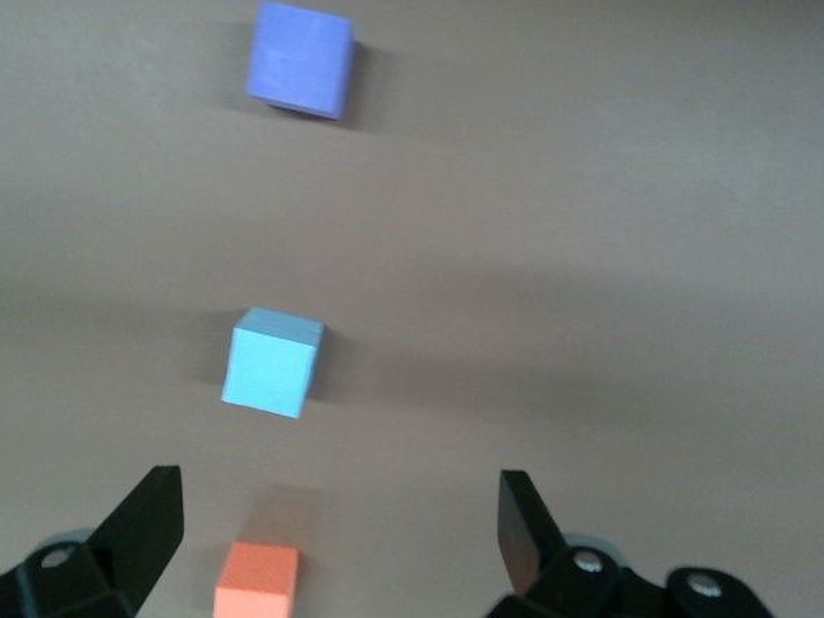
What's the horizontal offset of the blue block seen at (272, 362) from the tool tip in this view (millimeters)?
68 millimeters to the left to line up with the blue block seen at (272, 362).
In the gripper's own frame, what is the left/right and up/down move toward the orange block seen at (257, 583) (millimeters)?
To line the gripper up with the orange block seen at (257, 583) in its own frame, it should move 93 millimeters to the left and 229 millimeters down.
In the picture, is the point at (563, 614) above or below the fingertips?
In the picture, the point at (563, 614) is below the fingertips.
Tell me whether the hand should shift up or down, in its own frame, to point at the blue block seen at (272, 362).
In the tool frame, the vertical direction toward the blue block seen at (272, 362) is down.
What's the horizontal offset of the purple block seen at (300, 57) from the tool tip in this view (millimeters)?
42 millimeters to the left to line up with the purple block seen at (300, 57).
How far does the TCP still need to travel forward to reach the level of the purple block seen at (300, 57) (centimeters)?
The purple block seen at (300, 57) is 22.5 centimeters ahead.
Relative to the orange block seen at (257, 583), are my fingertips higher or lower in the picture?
In the picture, the fingertips appear higher than the orange block seen at (257, 583).
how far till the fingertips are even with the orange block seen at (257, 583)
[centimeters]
27.2 centimeters from the fingertips.
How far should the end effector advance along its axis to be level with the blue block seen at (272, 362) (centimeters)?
23.7 centimeters forward.
